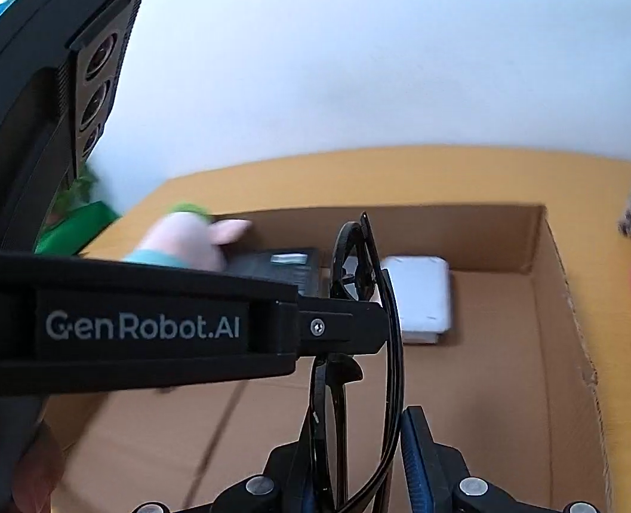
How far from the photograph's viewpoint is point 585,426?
14.1 cm

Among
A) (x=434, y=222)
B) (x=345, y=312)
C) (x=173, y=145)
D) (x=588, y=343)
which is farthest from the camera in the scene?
(x=173, y=145)

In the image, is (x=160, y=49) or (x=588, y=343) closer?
(x=588, y=343)

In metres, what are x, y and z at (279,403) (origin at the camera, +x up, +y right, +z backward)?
(-0.120, -0.032, -0.285)

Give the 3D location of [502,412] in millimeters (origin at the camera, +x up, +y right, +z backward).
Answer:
(-112, 137, -226)

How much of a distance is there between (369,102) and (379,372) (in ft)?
2.252

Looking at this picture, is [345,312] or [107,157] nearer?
[345,312]

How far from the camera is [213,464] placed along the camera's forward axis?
246 mm

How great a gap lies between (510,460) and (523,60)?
781 millimetres

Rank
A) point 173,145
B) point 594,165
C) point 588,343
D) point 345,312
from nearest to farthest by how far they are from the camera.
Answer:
1. point 345,312
2. point 588,343
3. point 594,165
4. point 173,145

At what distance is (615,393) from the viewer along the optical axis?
209mm

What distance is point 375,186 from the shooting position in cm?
63.9

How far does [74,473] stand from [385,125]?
2.812 feet

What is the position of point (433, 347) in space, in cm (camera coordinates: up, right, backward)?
(-7.7, 10.1, -29.6)

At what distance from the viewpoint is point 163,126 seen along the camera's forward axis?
97.5 centimetres

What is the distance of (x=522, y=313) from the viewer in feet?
0.996

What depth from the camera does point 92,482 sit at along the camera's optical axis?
245 millimetres

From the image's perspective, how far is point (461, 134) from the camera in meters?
0.770

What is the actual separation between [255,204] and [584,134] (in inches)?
29.50

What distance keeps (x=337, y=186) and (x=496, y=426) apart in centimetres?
52.6

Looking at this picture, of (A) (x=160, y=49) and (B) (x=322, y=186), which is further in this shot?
(A) (x=160, y=49)

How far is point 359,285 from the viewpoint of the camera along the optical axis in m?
0.140

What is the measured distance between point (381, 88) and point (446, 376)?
696 millimetres
